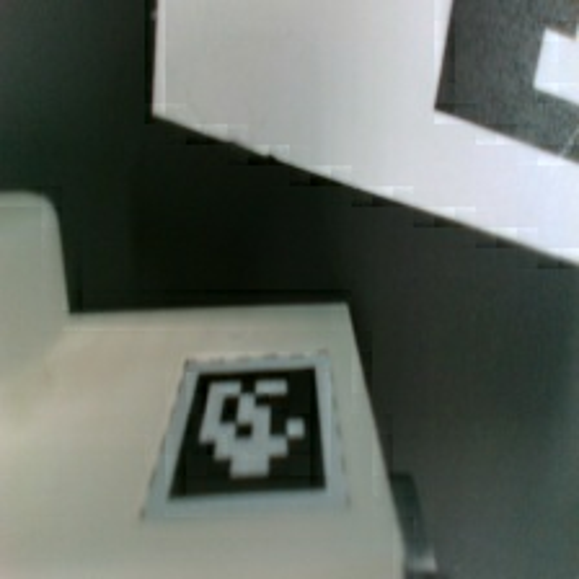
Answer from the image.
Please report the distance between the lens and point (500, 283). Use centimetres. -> About 8.6 cm
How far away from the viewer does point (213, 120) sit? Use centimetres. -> About 7.9 cm
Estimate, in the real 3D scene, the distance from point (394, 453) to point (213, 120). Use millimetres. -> About 57 mm
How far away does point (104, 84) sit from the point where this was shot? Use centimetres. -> About 7.7 cm
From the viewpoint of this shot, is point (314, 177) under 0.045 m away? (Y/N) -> N
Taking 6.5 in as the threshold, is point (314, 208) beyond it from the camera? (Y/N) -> N
